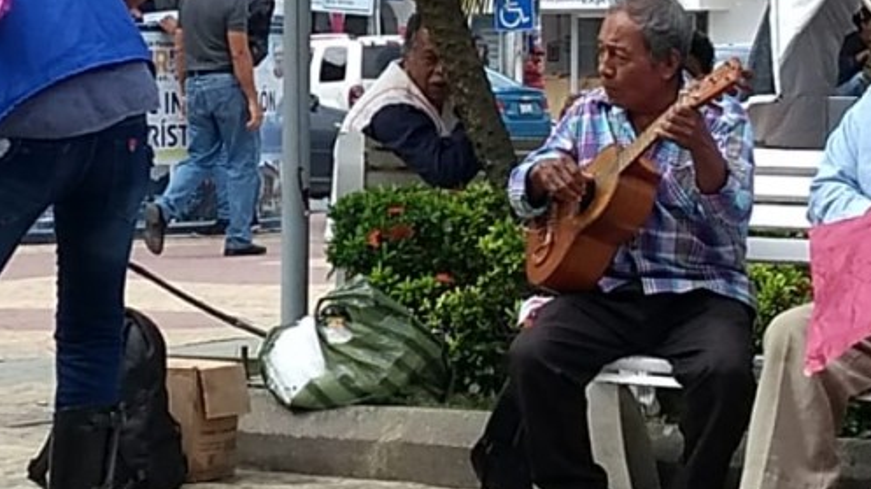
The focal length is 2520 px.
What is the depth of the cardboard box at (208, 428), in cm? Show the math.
Edge pixels: (204, 359), (220, 480)
Actual size ≈ 35.8 cm
Apparent size = sqrt((220 - 204)^2 + (480 - 359)^2) = 122 px
Depth = focal length * actual size / apparent size = 2520 * 35.8 / 122 = 739.5 cm
